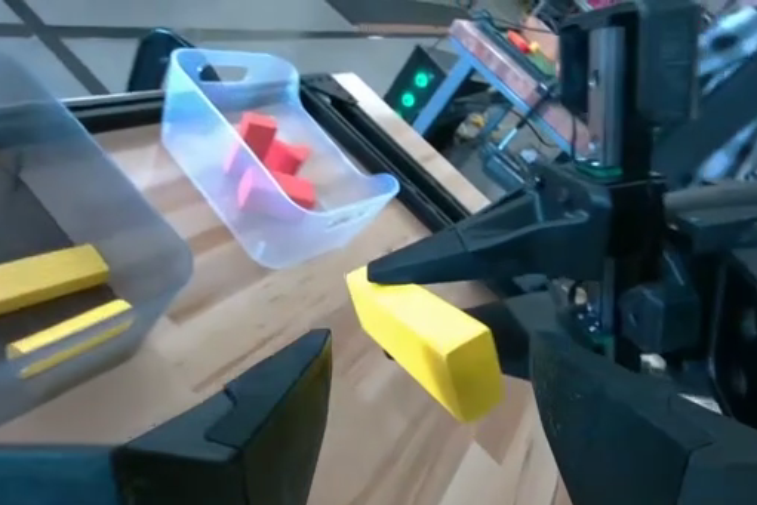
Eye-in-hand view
how far in front of the tool tip is the yellow block located at <2, 288>, along the approach
[mm] -> 150
In this image, how far are the gripper's fingertips from the red block located at <285, 157> (mm)? -> 395
how far left-right is the yellow block located at <2, 288> relative to the hand
[mm] Use signs: + is left. -> 232
